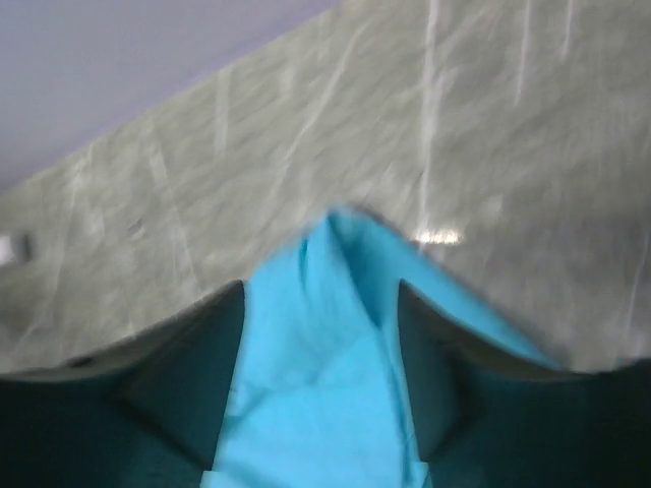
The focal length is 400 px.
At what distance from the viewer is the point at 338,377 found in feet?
0.806

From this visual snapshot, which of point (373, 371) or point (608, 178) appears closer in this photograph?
point (608, 178)

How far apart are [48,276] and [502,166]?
0.451m

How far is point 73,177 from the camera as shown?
14.98 inches

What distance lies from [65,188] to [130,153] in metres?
0.110

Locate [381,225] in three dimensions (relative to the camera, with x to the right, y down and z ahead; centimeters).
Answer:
(2.7, -1.0, 22.5)

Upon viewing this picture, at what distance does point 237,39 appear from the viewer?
25.4 centimetres

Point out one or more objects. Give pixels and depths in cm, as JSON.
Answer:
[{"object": "shirt", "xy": [315, 386], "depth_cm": 25.5}]

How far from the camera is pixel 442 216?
208mm

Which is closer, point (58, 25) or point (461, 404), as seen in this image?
point (461, 404)

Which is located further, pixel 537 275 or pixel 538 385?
pixel 537 275

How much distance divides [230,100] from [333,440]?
0.774ft

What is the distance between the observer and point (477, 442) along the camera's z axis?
61mm

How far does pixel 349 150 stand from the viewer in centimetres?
23.2

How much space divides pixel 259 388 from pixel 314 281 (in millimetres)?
101

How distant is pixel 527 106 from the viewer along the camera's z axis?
0.185m

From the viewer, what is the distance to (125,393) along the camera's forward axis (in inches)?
2.46

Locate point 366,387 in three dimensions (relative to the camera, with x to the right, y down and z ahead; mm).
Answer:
(19, 86, 236)
